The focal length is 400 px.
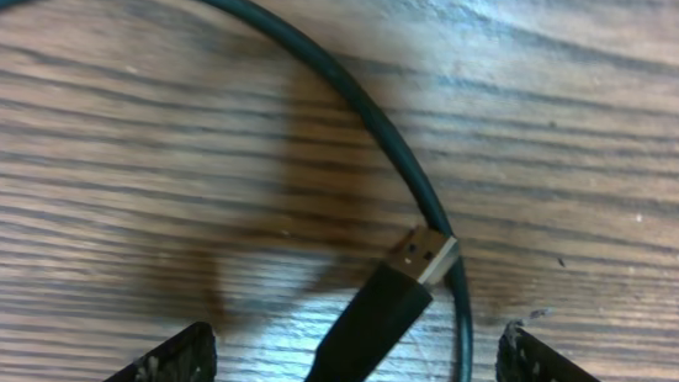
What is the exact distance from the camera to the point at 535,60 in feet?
0.28

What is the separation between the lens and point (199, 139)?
0.09 meters

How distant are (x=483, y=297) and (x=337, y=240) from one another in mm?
40

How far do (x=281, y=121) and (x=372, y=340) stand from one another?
5.4 centimetres

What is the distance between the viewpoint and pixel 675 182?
9.1 centimetres

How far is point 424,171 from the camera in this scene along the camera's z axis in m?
0.09

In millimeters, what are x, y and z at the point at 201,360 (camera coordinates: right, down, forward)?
(-31, 38, 90)

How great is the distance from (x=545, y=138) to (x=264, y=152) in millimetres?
64

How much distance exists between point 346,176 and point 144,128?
0.05 m

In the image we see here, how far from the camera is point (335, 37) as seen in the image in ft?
0.28

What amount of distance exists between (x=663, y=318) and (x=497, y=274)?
48mm

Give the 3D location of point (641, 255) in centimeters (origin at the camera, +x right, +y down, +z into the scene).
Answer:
(7.6, 1.6, 9.6)

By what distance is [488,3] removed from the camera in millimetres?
83

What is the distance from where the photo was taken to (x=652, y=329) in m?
0.10

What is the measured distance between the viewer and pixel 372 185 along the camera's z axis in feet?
0.31

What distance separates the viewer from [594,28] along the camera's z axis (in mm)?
84

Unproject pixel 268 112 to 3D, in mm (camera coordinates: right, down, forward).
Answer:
(-16, -17, 90)
